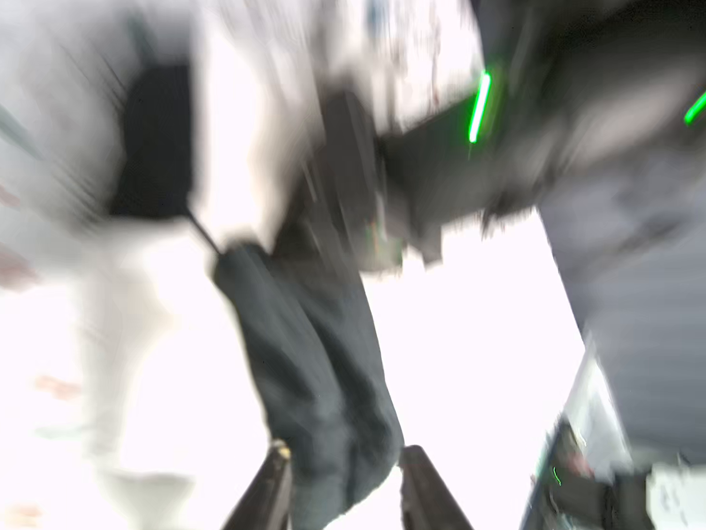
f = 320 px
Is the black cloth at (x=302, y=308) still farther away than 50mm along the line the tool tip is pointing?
yes
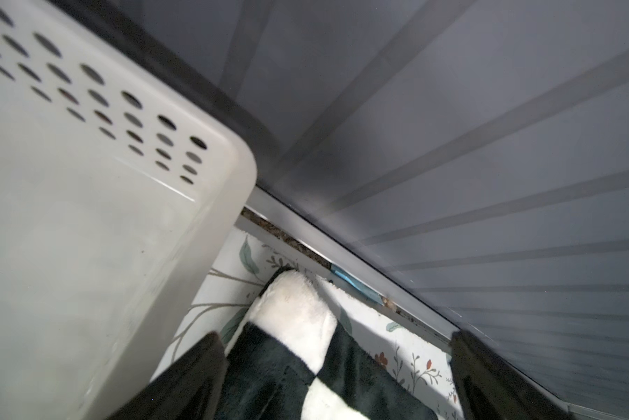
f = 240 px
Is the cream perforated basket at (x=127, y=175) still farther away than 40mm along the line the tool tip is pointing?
yes
